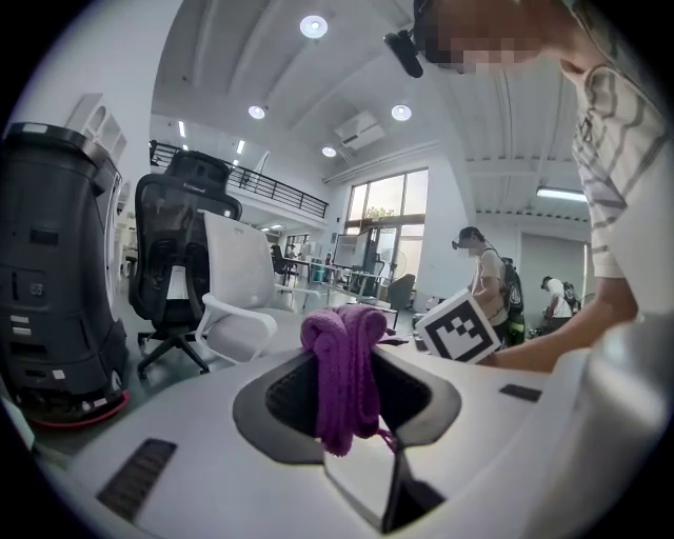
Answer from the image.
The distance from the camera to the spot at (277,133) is 4.51 m.
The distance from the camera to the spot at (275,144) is 4.71 m.
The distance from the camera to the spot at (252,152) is 4.55 m.
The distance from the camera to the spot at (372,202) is 5.52 m.
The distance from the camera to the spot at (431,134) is 3.36 m.
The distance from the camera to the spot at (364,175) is 5.48 m.
